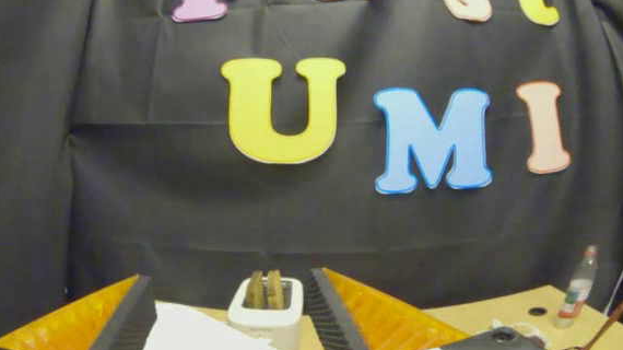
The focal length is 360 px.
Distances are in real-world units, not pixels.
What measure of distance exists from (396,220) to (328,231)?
190mm

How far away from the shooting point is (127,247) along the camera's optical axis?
0.947 metres

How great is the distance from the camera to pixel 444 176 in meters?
0.949

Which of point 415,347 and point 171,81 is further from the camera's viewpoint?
point 171,81

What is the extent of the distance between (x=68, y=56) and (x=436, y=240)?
138.0cm

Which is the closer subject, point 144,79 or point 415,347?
point 415,347

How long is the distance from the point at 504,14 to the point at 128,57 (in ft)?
4.344

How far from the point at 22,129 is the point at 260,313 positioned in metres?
0.889

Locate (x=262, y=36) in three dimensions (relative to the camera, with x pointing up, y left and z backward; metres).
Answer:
(0.475, 0.135, -0.977)

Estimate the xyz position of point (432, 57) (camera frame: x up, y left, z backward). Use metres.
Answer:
(0.376, -0.381, -0.956)

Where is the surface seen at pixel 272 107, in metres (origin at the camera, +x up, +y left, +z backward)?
(0.216, 0.108, -0.968)

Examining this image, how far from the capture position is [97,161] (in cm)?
96.3

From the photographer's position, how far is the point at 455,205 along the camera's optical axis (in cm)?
94.3

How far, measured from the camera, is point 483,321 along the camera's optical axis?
2.592 ft

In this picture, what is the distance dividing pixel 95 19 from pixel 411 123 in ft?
3.943

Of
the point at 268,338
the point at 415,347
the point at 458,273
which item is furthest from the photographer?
the point at 458,273

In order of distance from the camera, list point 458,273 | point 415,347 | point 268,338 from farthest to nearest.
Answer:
point 458,273 > point 268,338 > point 415,347

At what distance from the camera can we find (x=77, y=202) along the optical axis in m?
0.954

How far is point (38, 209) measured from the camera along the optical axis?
2.770 ft

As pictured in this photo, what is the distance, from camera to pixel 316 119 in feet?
3.111

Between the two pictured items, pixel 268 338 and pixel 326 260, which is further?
pixel 326 260

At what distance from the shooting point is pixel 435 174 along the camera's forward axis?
94.4 centimetres

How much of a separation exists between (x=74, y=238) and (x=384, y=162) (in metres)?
1.007
